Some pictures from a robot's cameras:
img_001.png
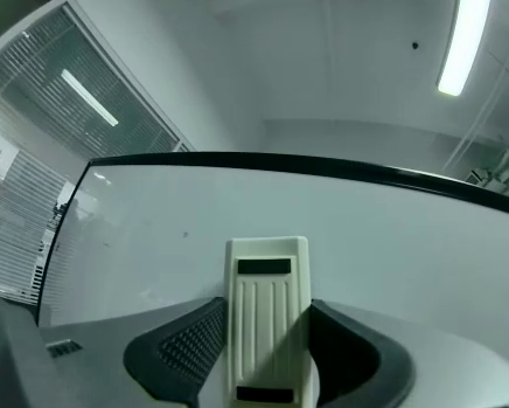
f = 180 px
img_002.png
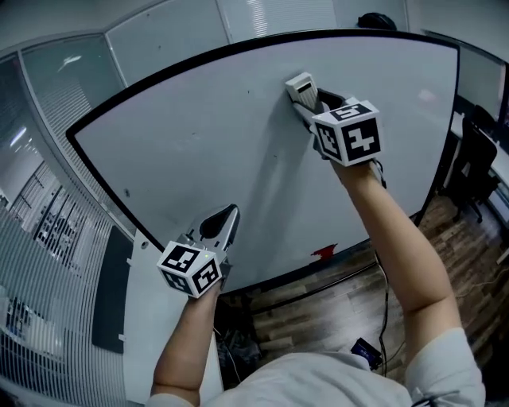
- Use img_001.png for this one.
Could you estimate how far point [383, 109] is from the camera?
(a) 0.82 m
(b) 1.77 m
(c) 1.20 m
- (b) 1.77 m
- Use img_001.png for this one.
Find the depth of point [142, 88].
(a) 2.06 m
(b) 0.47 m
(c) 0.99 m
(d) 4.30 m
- (c) 0.99 m
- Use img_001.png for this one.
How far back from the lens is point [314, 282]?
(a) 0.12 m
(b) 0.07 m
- (a) 0.12 m
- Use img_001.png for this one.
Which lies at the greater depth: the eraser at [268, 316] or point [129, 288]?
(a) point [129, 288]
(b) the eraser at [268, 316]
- (a) point [129, 288]
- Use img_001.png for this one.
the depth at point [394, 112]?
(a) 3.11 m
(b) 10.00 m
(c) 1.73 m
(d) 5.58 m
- (c) 1.73 m
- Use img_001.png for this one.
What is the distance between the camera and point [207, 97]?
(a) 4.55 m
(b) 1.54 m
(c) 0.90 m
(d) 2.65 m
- (b) 1.54 m
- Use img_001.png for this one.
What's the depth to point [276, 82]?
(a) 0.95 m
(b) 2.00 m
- (b) 2.00 m
